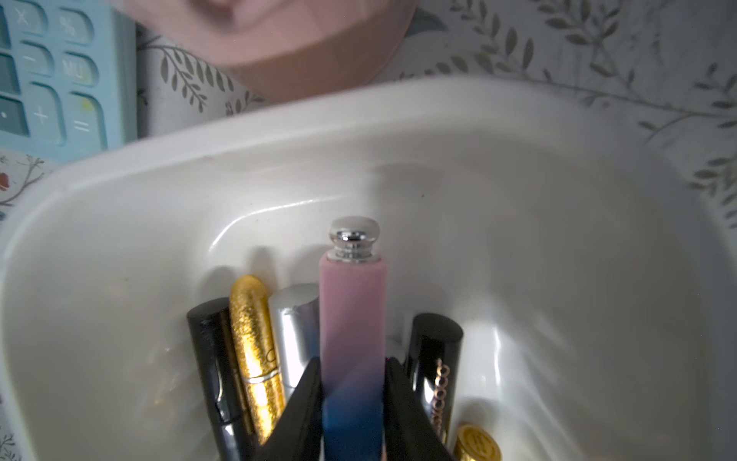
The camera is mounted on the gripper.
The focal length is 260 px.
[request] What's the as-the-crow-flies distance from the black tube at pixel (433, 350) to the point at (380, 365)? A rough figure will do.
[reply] Estimated: 0.03 m.
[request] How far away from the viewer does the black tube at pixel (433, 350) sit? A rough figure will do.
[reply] Looks like 0.10 m.
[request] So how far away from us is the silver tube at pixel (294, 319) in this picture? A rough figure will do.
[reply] Maybe 0.10 m.
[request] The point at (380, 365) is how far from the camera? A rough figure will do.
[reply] It's about 0.08 m away.
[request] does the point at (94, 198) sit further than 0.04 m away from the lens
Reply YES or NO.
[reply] YES
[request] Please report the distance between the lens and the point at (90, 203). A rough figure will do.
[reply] About 0.06 m.
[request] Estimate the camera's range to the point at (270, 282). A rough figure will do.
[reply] It's roughly 0.12 m from the lens.
